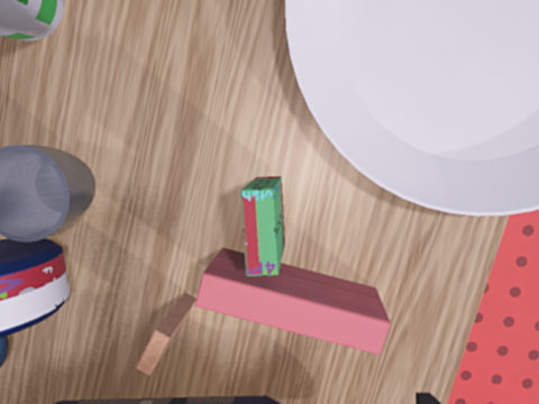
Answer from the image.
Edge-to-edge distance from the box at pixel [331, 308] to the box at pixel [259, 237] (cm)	0.8
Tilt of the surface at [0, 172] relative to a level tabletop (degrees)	86
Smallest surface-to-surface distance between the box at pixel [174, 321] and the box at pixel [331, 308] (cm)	2.0
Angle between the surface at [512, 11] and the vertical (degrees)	90
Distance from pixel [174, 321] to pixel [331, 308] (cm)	8.6
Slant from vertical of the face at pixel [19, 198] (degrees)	12
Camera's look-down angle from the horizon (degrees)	80
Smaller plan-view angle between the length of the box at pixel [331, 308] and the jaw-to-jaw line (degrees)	16
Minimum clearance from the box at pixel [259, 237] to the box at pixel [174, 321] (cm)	5.3
